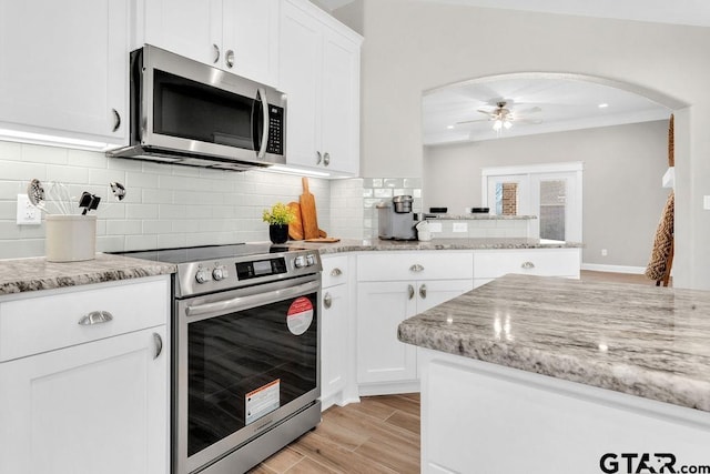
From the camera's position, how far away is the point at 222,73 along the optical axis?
193 cm

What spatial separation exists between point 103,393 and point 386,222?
2.09 metres

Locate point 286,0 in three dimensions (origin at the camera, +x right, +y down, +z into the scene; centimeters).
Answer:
(-39, -135, 232)

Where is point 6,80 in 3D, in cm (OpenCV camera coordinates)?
(-115, -51, 133)

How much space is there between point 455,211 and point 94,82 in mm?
8192

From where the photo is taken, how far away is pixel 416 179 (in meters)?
3.15

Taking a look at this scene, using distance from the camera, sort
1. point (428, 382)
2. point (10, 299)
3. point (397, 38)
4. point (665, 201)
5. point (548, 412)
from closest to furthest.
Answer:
1. point (548, 412)
2. point (428, 382)
3. point (10, 299)
4. point (397, 38)
5. point (665, 201)

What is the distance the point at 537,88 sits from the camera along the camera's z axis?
18.3 feet

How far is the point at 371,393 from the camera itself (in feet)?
8.30

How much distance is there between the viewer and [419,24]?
3.15 metres

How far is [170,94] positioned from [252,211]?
949mm

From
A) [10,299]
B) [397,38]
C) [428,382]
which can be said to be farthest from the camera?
[397,38]

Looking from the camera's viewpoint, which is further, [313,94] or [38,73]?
[313,94]

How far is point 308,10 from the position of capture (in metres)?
2.48

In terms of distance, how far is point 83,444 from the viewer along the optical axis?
1230mm

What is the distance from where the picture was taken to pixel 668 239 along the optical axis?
3.92m

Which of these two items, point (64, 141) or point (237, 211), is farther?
point (237, 211)

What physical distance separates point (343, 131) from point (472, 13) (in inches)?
58.7

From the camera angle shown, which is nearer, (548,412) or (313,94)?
(548,412)

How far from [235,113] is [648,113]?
7502 millimetres

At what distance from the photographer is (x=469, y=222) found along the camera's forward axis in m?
3.35

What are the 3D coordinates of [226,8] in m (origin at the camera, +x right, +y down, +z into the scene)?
(-0.63, -1.12, 1.99)

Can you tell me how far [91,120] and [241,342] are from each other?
3.41 feet
